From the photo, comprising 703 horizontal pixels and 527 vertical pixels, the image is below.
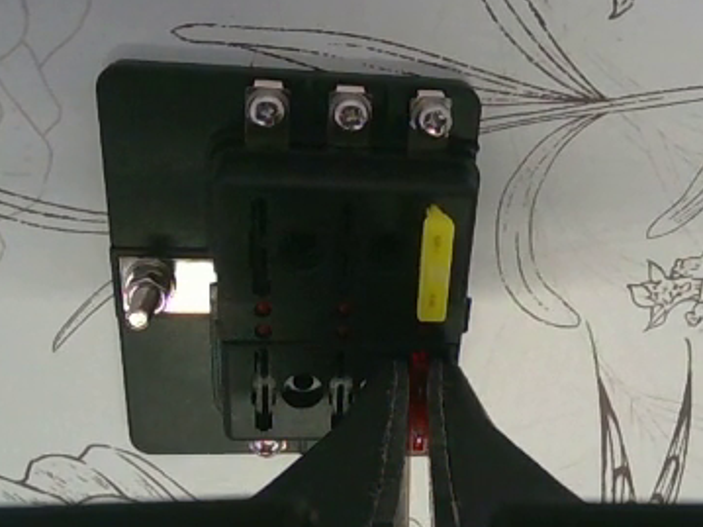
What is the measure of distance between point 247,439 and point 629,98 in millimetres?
104

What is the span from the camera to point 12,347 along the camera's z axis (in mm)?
169

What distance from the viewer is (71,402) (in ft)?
0.576

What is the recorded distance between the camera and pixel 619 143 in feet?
0.508

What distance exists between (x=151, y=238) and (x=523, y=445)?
100 millimetres

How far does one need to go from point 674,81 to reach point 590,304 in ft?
0.169

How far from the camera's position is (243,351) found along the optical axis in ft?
0.492

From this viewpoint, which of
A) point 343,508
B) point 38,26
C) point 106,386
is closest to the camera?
point 343,508

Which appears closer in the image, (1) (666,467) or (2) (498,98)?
(2) (498,98)

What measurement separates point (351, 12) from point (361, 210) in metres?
0.038

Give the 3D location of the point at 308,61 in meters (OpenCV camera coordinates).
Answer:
(-0.008, -0.038, 0.147)

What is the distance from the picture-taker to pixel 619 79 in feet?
0.490

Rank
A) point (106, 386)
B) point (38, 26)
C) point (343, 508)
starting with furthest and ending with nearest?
point (106, 386) → point (38, 26) → point (343, 508)

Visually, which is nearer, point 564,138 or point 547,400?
point 564,138

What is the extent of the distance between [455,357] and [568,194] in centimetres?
4.3

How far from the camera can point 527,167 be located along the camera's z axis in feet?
0.513

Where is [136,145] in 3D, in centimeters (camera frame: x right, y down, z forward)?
(-3.9, -2.2, 14.7)

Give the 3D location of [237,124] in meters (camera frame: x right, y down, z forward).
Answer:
(-0.020, -0.025, 0.144)

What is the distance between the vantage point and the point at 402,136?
0.144m

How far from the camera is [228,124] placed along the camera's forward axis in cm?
14.4

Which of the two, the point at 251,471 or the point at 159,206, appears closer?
the point at 159,206

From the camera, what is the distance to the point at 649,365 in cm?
17.7

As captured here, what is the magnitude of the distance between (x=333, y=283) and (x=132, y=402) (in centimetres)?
5.9
